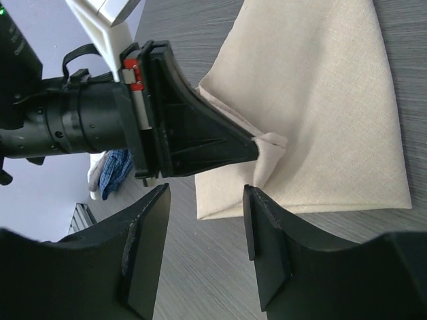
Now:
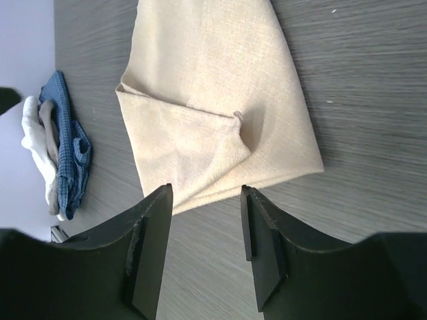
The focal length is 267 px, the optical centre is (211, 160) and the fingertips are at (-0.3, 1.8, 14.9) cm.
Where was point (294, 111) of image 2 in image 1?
[390, 145]
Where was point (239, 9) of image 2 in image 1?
[350, 42]
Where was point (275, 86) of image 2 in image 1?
[371, 119]
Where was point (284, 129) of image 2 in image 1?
[373, 160]
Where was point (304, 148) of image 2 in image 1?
[394, 182]
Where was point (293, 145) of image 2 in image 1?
[381, 176]
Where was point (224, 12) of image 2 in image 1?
[333, 42]
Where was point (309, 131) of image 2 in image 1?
[402, 167]
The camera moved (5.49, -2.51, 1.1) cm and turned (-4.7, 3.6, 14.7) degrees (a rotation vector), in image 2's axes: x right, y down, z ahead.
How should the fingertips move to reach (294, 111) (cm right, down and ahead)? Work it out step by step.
In image 1: (390, 145)
Lens distortion: small
Without the rotation = (390, 145) rotated by (4.7, -3.6, -14.7) degrees = (357, 82)
Parallax in x = 357 - 294 = 63 px
Pixels from centre = 357 - 211 = 146 px
Depth = (focal length * move right - pixels from centre * move ahead) / parallax = (267 * 5.49 - 146 * 1.1) / 63 = (1465.83 - 160.6) / 63 = 1305.23 / 63 = 20.7 cm
Right of the camera = (x - centre x) * depth / focal length = (294 - 211) * 20.7 / 267 = 6.4 cm
Down from the camera = (y - centre y) * depth / focal length = (111 - 160) * 20.7 / 267 = -3.8 cm
From the fingertips = (right, down, depth) - fingertips = (6.4, -3.8, 20.7) - (-0.3, 1.8, 14.9) = (6.7, -5.6, 5.8) cm
Between the fingers? no
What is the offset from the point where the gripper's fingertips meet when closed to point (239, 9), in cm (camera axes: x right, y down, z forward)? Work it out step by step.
In image 1: (350, 42)
Lens distortion: small
Without the rotation = (350, 42) rotated by (4.7, -3.6, -14.7) degrees = (298, -12)
Parallax in x = 298 - 239 = 59 px
Pixels from centre = 298 - 211 = 87 px
Depth = (focal length * move right - pixels from centre * move ahead) / parallax = (267 * 5.49 - 87 * 1.1) / 59 = (1465.83 - 95.7) / 59 = 1370.13 / 59 = 23.2 cm
Right of the camera: about 2.5 cm
Down from the camera: about -13.3 cm
From the fingertips = (right, down, depth) - fingertips = (2.5, -13.3, 23.2) - (-0.3, 1.8, 14.9) = (2.8, -15.1, 8.3) cm
Between the fingers? no
